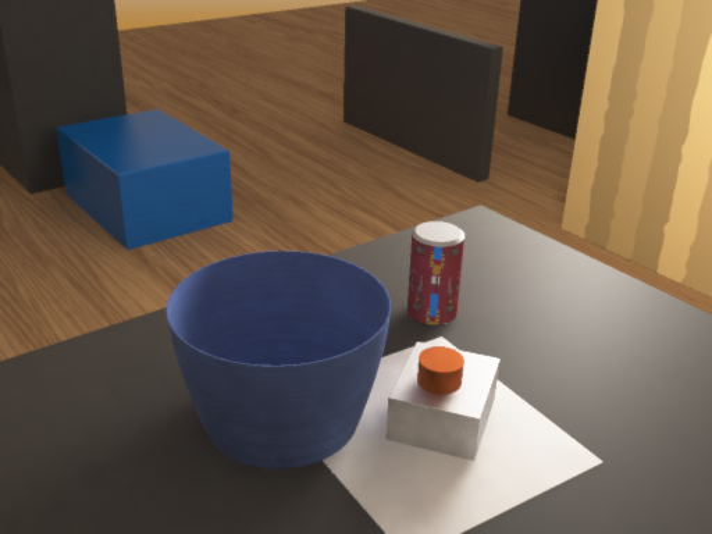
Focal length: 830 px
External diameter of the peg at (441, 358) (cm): 5 cm
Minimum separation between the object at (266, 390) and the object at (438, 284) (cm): 14 cm
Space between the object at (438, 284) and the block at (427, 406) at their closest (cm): 12 cm
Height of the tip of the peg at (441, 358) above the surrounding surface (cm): 3 cm
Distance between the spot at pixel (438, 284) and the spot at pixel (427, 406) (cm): 24 cm
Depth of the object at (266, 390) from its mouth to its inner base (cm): 14 cm
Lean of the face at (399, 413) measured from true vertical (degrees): 0°
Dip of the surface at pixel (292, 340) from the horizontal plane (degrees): 75°
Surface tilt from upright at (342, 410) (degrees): 13°
